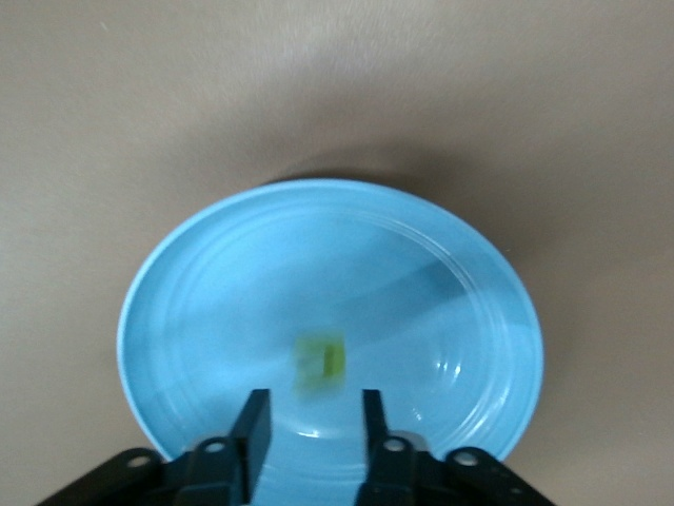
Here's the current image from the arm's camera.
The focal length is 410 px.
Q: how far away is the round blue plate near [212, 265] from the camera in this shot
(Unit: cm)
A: Roughly 18.9 cm from the viewpoint.
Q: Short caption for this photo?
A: Robot gripper over a blue plate
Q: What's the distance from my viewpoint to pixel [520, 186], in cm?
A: It's 17.7 cm away.
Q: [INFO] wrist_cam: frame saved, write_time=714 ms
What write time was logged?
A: 714 ms
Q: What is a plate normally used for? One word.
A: Eating
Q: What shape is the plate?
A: The plate is round.
